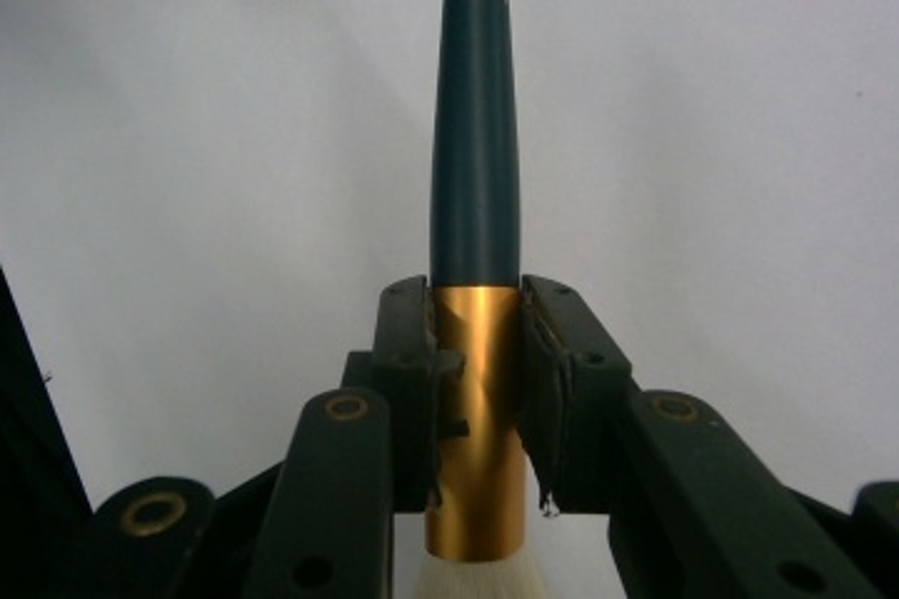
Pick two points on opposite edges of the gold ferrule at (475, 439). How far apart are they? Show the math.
Real size ≈ 4.5 cm
Endpoints: (475, 288), (475, 560)
Apparent size = 560 - 288 = 272 px
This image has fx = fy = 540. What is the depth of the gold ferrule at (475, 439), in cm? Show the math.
Distance = focal length × real size / apparent size = 540 × 4.5 / 272 = 8.9 cm
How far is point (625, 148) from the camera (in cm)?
18.8
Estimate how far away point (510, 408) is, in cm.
9.3
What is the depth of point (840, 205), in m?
0.174
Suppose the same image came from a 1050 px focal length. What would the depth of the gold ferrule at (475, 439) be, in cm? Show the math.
Distance = focal length × real size / apparent size = 1050 × 4.5 / 272 = 17.4 cm
